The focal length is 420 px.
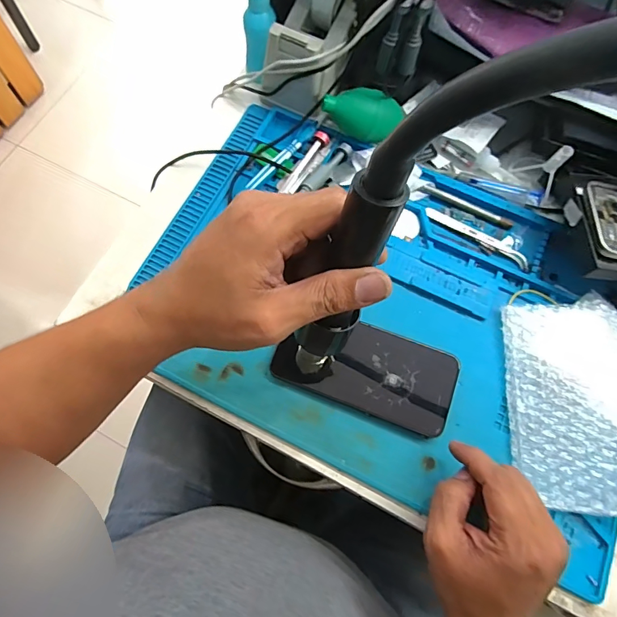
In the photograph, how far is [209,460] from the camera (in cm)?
53.7

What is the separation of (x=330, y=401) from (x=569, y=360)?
21.5 cm

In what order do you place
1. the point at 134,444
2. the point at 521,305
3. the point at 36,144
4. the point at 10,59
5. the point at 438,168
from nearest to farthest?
the point at 521,305
the point at 438,168
the point at 134,444
the point at 10,59
the point at 36,144

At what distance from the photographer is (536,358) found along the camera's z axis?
1.298 feet

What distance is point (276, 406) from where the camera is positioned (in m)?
0.38

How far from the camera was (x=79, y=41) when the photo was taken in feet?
4.94

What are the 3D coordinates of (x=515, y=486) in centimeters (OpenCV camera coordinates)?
(14.7, 12.7, 31.0)

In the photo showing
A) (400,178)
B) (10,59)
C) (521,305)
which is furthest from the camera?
(10,59)

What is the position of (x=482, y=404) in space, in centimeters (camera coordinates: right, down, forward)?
(15.8, 8.7, 39.5)

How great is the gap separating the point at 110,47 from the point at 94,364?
1815 millimetres

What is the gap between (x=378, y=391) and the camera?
0.38 metres

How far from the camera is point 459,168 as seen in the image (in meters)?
0.48

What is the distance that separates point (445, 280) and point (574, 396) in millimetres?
148

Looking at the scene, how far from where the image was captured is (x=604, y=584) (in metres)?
0.35

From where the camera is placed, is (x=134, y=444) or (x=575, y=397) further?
(x=134, y=444)

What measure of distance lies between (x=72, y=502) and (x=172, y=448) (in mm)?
404

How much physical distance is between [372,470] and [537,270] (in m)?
0.26

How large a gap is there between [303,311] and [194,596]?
0.20 metres

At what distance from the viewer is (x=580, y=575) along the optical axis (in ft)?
1.17

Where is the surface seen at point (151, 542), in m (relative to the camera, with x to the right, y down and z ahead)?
(-0.122, 0.180, 0.314)

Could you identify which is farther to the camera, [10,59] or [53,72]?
[53,72]

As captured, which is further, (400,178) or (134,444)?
(134,444)

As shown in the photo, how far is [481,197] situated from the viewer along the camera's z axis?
0.46 metres
